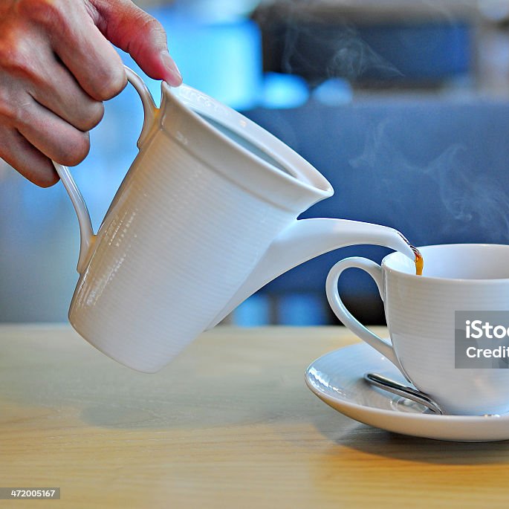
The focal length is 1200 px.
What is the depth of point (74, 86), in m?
0.573
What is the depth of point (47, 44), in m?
0.564
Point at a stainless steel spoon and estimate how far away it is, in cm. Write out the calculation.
Pixel: (403, 391)
Edges: (365, 374), (443, 412)
Size in the image = √((443 − 365)² + (412 − 374)²) = 87 px
Real size ≈ 4.2 cm
Distance = focal length × real size / size in the image = 1200 × 4.2 / 87 = 57.9 cm
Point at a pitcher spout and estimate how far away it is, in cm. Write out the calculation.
Pixel: (312, 247)
Edges: (209, 326), (386, 226)
Size in the image = √((386 − 209)² + (326 − 226)²) = 203 px
Real size ≈ 9.4 cm
Distance = focal length × real size / size in the image = 1200 × 9.4 / 203 = 55.6 cm
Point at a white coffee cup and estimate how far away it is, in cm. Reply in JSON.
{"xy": [438, 315], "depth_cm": 53.0}
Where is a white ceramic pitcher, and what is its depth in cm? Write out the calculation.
Pixel: (198, 229)
Edges: (76, 327), (292, 151)
Size in the image = √((292 − 76)² + (327 − 151)²) = 279 px
Real size ≈ 12.6 cm
Distance = focal length × real size / size in the image = 1200 × 12.6 / 279 = 54.2 cm
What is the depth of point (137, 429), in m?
0.570
